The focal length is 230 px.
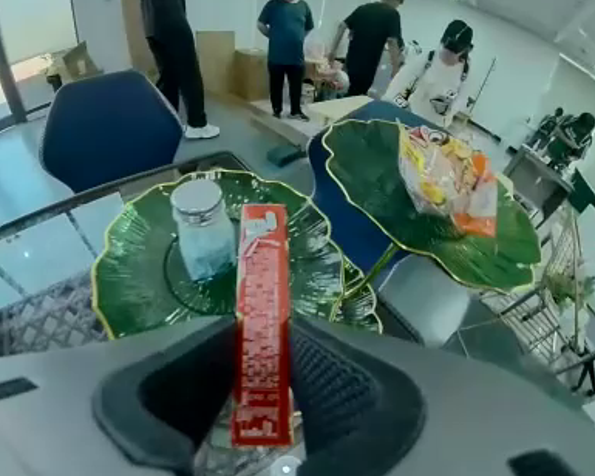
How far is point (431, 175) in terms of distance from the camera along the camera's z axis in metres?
0.125

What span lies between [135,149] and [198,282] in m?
0.702

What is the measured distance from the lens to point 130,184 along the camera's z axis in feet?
1.430

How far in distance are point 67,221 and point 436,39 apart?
6431mm

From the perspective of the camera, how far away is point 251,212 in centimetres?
13.3

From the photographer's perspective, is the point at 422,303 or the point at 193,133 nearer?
the point at 422,303

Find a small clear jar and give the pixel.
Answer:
(198, 223)

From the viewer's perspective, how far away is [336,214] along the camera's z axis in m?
0.737

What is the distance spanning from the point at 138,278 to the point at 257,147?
1.956 meters

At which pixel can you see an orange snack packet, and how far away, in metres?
(448, 170), 0.129 metres

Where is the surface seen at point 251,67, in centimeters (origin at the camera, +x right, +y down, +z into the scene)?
(-60.0, -238.1, 269.7)

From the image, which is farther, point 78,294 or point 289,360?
point 78,294

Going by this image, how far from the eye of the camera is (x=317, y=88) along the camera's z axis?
3264 mm

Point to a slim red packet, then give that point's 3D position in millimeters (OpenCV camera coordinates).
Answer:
(263, 320), at (-16, 42, 115)

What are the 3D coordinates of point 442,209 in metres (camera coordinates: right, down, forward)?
(0.081, -0.014, 0.121)

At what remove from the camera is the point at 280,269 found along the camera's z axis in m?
0.126

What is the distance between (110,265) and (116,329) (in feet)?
0.180

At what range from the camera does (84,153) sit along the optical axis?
51.0 cm

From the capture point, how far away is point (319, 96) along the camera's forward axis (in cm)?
332.5

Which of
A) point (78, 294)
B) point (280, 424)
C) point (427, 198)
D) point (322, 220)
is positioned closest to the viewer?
point (280, 424)
